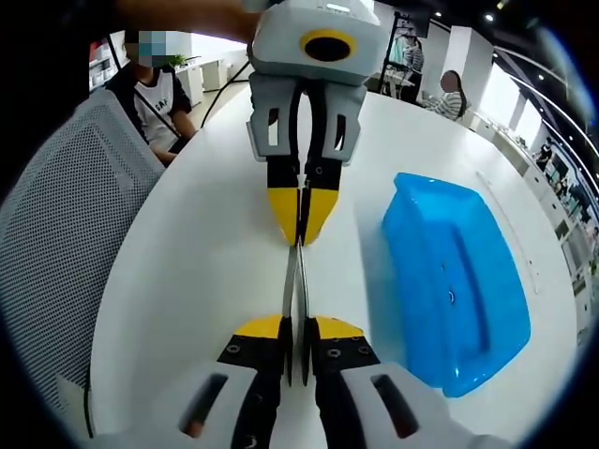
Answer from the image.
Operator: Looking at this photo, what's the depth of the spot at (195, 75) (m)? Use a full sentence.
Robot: Measured from the camera, the spot at (195, 75) is 2.204 meters away.
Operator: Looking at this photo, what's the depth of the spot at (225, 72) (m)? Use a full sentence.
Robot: Measured from the camera, the spot at (225, 72) is 2.941 meters away.
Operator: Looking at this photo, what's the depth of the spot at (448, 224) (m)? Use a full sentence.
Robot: Measured from the camera, the spot at (448, 224) is 0.180 meters away.
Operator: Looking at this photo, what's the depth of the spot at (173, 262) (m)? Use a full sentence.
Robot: Measured from the camera, the spot at (173, 262) is 0.139 meters away.
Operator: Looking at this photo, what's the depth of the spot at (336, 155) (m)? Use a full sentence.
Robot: Measured from the camera, the spot at (336, 155) is 0.132 meters away.
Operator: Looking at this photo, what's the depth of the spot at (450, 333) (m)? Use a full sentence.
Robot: Measured from the camera, the spot at (450, 333) is 0.069 meters away.
